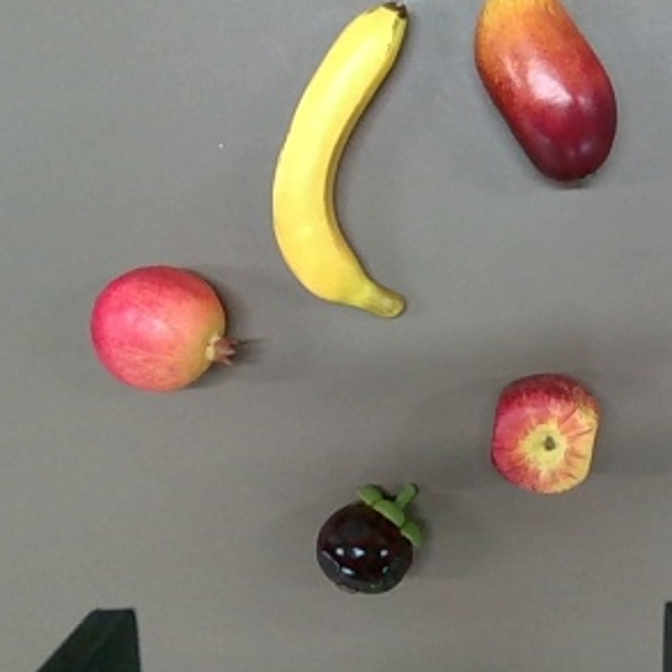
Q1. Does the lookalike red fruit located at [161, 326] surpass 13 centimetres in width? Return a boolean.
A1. false

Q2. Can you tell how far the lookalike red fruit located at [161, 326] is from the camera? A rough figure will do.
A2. It's 52 centimetres away.

